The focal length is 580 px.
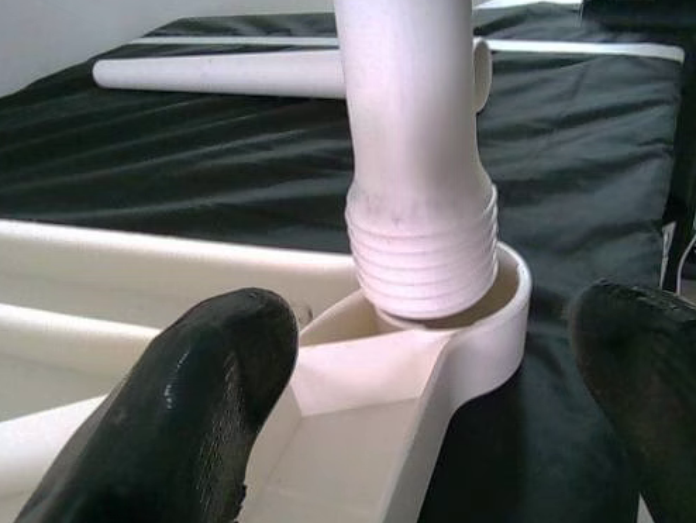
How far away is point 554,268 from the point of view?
290 millimetres

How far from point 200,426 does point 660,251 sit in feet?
0.945

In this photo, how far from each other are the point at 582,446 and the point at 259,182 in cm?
29.7

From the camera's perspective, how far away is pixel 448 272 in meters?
0.191

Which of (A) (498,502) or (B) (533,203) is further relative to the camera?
(B) (533,203)

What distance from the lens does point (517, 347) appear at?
22.1 cm

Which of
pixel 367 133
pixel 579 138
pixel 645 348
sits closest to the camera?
pixel 645 348

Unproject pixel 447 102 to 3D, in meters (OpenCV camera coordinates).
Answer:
(0.029, -0.046, 0.165)

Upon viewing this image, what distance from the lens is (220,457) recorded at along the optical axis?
7.0 centimetres

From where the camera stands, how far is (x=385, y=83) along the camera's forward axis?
16.2cm

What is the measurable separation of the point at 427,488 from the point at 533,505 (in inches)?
1.44

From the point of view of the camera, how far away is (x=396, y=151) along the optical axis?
6.77 inches

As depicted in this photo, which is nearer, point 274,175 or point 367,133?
point 367,133

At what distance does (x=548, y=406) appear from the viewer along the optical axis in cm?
21.6

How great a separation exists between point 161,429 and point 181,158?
1.487 feet

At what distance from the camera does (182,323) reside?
0.080 meters

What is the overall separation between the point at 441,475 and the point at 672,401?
0.143 metres

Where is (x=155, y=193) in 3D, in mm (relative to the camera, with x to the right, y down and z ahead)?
(-144, -51, 436)

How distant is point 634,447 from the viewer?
79mm

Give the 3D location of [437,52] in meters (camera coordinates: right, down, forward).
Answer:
(0.025, -0.057, 0.156)

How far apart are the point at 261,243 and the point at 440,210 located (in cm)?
18.3

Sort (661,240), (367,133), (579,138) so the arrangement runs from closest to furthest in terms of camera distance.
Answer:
(367,133)
(661,240)
(579,138)

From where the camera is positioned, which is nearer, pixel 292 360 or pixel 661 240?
pixel 292 360
